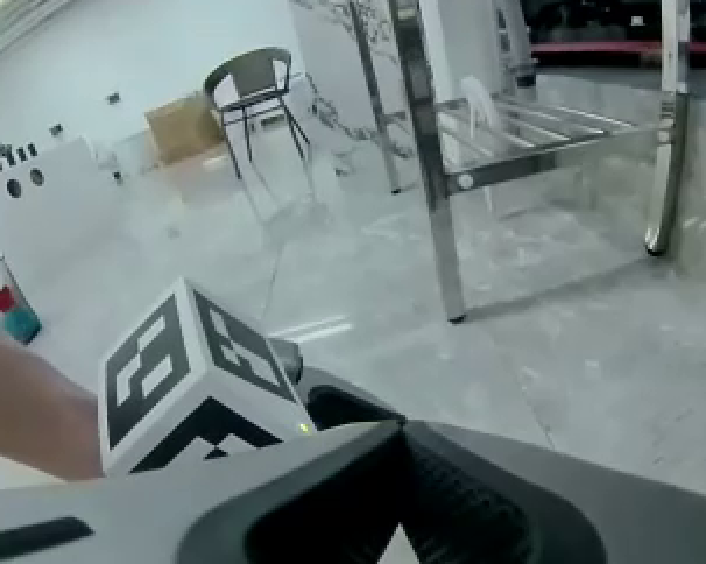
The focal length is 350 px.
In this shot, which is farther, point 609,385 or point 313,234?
point 313,234

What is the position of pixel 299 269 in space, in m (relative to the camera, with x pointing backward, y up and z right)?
(-0.872, 0.031, -0.133)

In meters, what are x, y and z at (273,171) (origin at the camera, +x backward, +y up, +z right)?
(-1.934, 0.618, -0.458)

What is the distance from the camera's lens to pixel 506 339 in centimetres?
49.3

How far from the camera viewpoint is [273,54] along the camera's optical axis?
1.940 metres

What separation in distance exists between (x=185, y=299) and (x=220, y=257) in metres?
1.019

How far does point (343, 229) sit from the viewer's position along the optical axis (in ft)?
3.260

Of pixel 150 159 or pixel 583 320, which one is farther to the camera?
pixel 150 159

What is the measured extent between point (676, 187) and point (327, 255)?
0.769m

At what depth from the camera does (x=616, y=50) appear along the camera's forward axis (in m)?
0.577

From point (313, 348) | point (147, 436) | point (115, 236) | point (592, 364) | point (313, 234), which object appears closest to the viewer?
point (147, 436)

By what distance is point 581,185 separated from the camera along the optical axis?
0.729 metres

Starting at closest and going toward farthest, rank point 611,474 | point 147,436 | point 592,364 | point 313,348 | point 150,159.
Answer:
1. point 611,474
2. point 147,436
3. point 592,364
4. point 313,348
5. point 150,159

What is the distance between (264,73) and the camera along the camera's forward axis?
1989 millimetres

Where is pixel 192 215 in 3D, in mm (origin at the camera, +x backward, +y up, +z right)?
(-1642, 308, -781)

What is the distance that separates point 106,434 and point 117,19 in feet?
18.395

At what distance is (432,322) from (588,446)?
12.10 inches

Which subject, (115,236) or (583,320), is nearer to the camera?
(583,320)

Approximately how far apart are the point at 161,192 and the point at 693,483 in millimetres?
3042

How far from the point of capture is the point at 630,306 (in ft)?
1.479

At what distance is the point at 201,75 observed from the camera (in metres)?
3.951

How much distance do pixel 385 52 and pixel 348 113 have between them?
277mm

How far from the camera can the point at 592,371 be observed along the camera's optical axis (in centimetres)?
39.4
